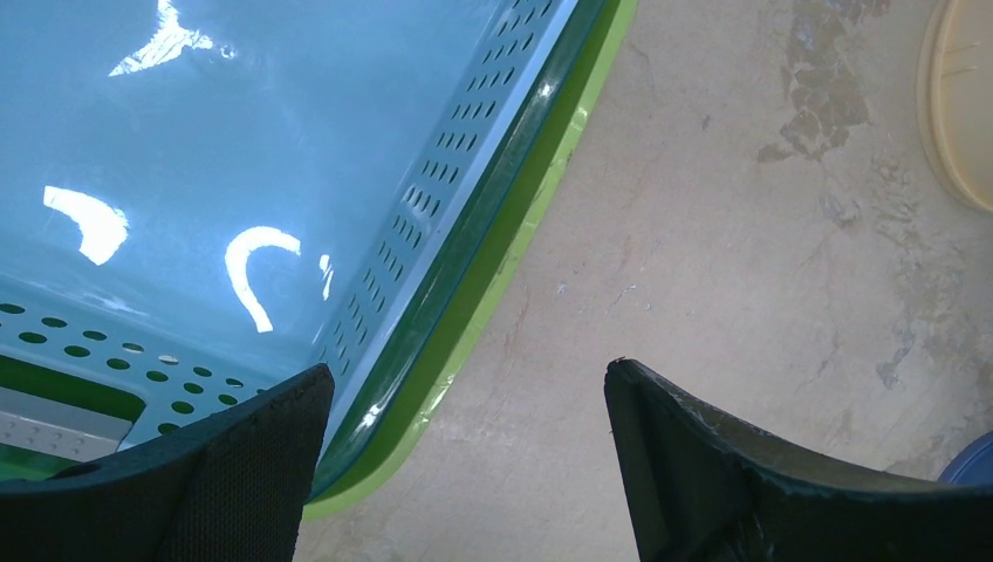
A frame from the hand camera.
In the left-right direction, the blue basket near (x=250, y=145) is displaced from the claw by 12.6 centimetres left.
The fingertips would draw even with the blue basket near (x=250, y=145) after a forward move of 15.1 centimetres.
